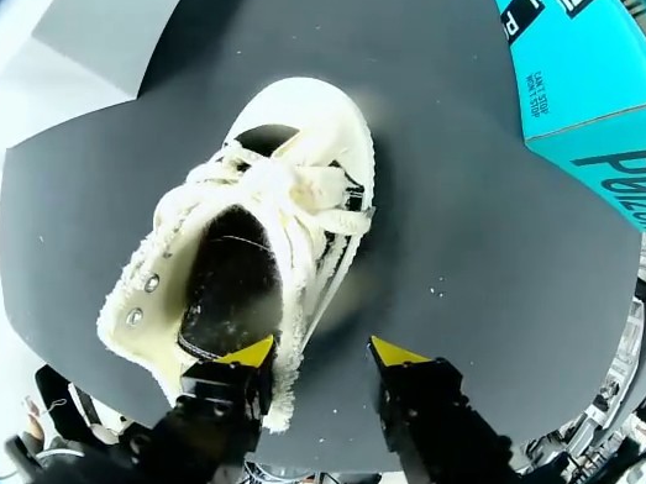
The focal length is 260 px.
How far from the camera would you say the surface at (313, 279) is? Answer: 10.2 cm.
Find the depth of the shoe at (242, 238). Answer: 12.4 cm.
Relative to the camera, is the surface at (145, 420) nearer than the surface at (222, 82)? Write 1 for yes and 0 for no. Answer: 0
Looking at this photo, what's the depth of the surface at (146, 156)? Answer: 17.3 cm.
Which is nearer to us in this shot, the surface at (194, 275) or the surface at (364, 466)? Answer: The surface at (194, 275).
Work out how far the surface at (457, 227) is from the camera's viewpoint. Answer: 18.0 cm.
